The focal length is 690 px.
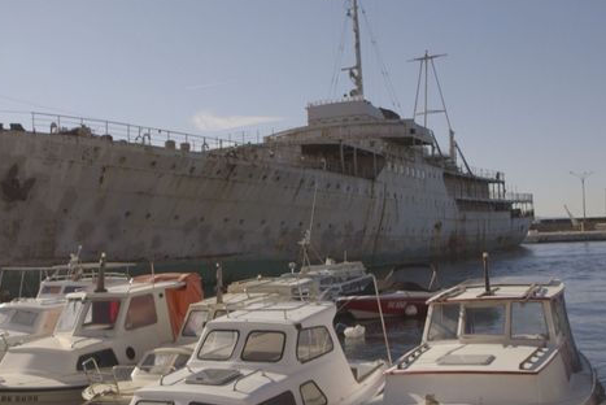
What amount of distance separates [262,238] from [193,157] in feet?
25.1

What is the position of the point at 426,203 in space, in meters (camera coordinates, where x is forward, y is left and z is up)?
(54.68, -9.56, -0.06)

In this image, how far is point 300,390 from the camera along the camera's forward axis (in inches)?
364

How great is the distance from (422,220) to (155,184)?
2853cm

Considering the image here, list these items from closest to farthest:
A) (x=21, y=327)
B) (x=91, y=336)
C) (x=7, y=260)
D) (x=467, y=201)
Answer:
1. (x=91, y=336)
2. (x=21, y=327)
3. (x=7, y=260)
4. (x=467, y=201)

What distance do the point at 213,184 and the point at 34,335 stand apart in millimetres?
18049

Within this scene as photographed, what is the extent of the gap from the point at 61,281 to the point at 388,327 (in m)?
11.5

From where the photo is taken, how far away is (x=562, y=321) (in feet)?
37.1

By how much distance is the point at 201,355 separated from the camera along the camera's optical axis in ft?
32.7

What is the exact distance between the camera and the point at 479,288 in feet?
37.7

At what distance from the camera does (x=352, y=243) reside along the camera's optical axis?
148ft

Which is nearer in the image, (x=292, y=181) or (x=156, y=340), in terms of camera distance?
(x=156, y=340)

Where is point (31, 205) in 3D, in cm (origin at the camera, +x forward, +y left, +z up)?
(2749, 1102, -13)

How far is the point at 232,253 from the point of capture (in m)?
35.9

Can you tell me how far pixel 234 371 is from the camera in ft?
30.1

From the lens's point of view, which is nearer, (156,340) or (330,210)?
(156,340)

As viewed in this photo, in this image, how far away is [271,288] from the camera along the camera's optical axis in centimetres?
2023

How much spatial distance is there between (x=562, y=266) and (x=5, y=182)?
39895 millimetres

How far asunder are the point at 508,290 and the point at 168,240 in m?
23.2

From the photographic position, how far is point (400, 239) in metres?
50.9

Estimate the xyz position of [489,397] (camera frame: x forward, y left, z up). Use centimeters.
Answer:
(841, -223, -234)

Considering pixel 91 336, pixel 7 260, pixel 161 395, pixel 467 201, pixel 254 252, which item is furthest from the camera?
pixel 467 201
